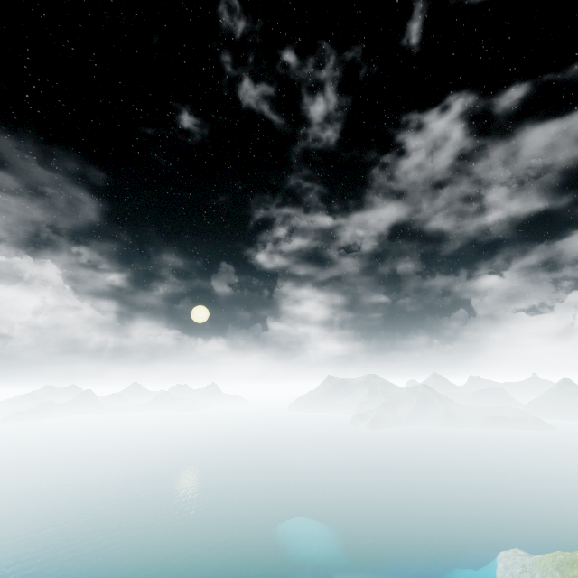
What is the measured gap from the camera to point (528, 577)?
57.2m

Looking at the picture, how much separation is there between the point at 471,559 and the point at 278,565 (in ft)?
168

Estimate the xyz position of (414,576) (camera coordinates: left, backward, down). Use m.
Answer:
(-30.95, -71.00, 70.67)

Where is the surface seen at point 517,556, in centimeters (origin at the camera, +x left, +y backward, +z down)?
(-5070, -6400, 5930)

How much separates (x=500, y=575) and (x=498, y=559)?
7.26m

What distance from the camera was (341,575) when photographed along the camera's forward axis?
71.7 meters

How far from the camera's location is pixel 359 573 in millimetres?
71875

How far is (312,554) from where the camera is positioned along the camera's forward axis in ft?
254

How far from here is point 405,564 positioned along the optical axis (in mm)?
77188

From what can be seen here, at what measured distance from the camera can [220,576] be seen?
77688mm

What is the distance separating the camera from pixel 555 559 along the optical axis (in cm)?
5491

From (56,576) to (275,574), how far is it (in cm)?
5854

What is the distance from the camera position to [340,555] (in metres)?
77.6

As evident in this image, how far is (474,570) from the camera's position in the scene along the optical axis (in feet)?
219

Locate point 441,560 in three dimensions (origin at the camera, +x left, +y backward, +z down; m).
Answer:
(-40.68, -77.25, 72.54)
